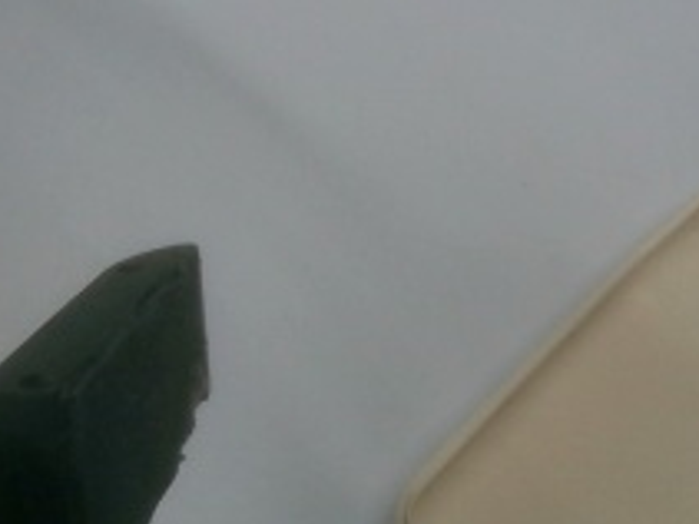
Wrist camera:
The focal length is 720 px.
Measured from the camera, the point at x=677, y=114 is 26.5 cm away.
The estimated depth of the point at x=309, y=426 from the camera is 19.4 cm.
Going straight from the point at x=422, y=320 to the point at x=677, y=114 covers 13.8 cm.
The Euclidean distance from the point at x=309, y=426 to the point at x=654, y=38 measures 21.8 cm.
